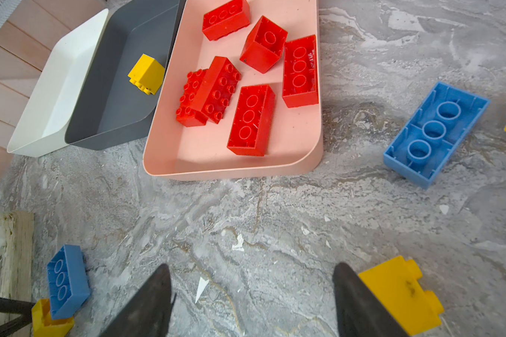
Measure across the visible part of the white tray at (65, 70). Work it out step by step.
True size ≈ 29.1 cm
Edges: (31, 156), (97, 13)
Size in pixels = √((97 - 31)² + (156 - 13)²) = 157 px
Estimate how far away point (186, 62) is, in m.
0.335
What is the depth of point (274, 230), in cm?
21.1
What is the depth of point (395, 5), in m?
0.247
